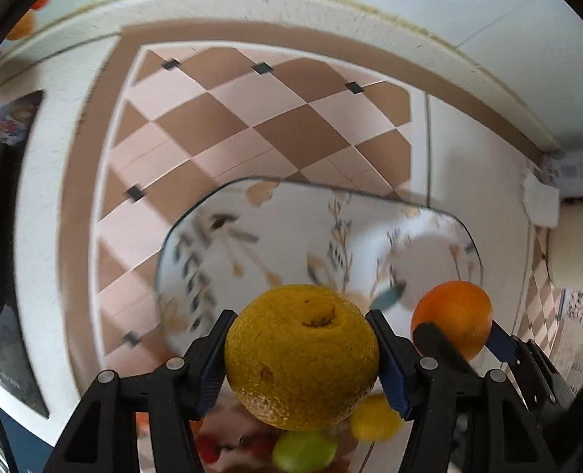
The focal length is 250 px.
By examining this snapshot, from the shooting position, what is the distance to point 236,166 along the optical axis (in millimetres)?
179

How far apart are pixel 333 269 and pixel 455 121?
216 mm

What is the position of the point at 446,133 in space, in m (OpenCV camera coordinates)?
(0.161, -0.111, 0.212)

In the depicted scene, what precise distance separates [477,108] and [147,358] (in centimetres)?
44.6

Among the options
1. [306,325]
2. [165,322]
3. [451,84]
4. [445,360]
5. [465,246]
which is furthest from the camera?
[451,84]

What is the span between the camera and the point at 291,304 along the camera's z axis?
0.278ft

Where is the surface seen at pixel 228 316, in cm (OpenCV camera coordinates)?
(-2.7, 3.4, 10.3)

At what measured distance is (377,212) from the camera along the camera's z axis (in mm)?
176

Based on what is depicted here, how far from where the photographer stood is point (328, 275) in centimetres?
18.5

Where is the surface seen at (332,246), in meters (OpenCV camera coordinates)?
(0.030, 0.007, 0.185)

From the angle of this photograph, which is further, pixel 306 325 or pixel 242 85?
pixel 242 85

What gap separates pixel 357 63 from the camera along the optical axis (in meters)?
0.193

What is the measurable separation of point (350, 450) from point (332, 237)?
9.72 inches

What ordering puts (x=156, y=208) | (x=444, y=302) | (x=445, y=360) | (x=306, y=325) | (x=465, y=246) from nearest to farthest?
(x=306, y=325) → (x=445, y=360) → (x=444, y=302) → (x=156, y=208) → (x=465, y=246)

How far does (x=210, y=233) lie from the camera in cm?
16.2

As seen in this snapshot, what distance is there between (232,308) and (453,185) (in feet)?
0.768

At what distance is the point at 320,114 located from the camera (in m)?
0.189

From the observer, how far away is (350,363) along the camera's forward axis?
0.071 m

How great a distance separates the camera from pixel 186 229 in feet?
0.493

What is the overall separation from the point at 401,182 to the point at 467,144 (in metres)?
0.116

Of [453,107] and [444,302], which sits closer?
[444,302]

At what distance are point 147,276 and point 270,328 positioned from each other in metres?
0.139

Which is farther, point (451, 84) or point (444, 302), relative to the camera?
point (451, 84)
